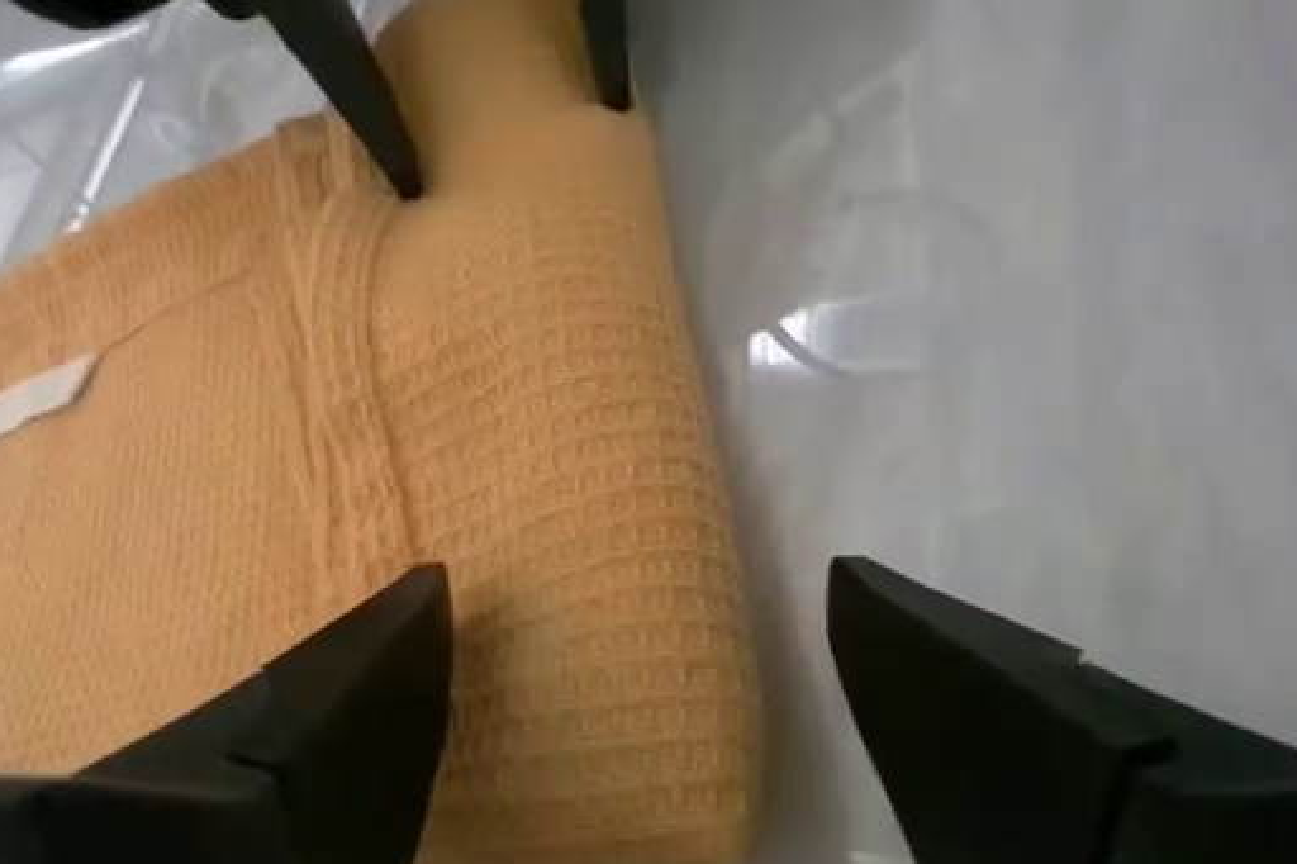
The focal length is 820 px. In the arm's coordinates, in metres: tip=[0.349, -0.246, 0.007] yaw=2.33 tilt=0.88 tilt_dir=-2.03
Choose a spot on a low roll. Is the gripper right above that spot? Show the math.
Low roll: at (556, 508)
Going straight down, the gripper lands at: (646, 615)
Gap right in the picture ~ -0.012 m
Gap up in the picture ~ 0.017 m
Picture right, in the arm's axes = (cos(yaw), sin(yaw)) = (cos(2.33), sin(2.33)) = (-0.688, 0.725)
Picture up, in the arm's axes = (-sin(yaw), cos(yaw)) = (-0.725, -0.688)
Move = gap right * picture right + gap up * picture up = -0.012 * (-0.688, 0.725) + 0.017 * (-0.725, -0.688) = (-0.004, -0.020) m
Target = tip + move = (0.349, -0.246) + (-0.004, -0.020) = (0.345, -0.266) m
Distance to move = sqrt((-0.004)**2 + (-0.020)**2) = 0.02040 m
Lined up (within 0.02 m)? 0.02040 >= 0.02, so no
